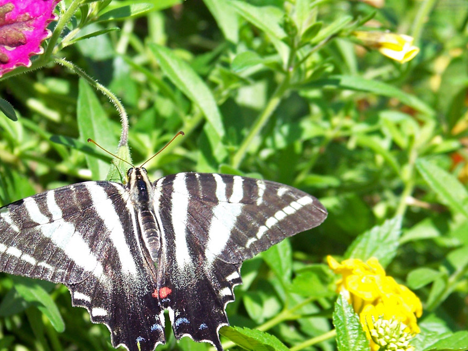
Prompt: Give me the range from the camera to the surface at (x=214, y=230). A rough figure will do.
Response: 0.21 m

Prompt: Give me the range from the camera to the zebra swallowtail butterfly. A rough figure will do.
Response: 0.21 m

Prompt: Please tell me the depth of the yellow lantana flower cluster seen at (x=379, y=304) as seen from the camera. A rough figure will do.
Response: 0.19 m

